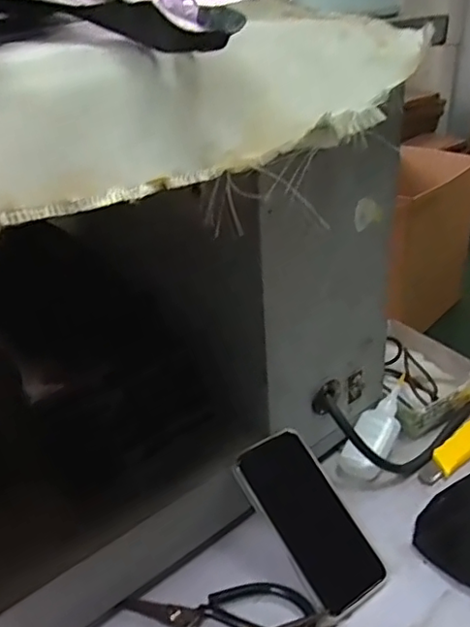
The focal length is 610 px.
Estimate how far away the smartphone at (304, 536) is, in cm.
55.2
